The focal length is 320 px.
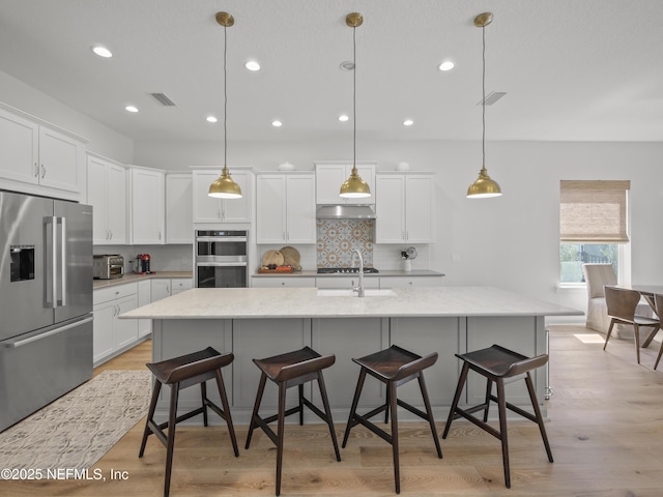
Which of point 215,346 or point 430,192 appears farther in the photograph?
point 430,192

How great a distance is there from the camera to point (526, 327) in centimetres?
241

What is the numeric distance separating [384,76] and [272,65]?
105cm

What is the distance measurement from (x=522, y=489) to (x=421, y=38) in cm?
308

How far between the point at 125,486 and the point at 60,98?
3.97 meters

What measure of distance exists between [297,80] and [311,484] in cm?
328

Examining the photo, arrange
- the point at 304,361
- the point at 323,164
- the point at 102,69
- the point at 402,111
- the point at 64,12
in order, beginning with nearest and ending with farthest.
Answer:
the point at 304,361
the point at 64,12
the point at 102,69
the point at 402,111
the point at 323,164

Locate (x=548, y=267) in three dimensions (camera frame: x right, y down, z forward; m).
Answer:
(3.49, 0.31, 5.15)

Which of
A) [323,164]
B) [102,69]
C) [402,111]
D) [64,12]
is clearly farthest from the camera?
[323,164]

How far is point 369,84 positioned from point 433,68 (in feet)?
2.06

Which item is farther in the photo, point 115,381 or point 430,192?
point 430,192

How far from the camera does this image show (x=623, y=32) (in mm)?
2420

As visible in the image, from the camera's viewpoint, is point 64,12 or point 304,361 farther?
point 64,12

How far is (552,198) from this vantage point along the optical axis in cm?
513

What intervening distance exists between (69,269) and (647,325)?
592cm

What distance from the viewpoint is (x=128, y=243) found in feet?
14.4

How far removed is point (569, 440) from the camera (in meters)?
2.22

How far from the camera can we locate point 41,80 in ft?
10.4

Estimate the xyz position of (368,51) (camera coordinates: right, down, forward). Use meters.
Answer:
(0.31, -1.64, 2.66)

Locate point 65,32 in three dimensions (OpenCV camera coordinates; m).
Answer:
(-2.00, -1.63, 2.41)

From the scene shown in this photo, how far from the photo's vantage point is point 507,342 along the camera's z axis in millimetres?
2414

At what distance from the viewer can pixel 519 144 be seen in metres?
5.13

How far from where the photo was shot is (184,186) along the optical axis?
4742mm
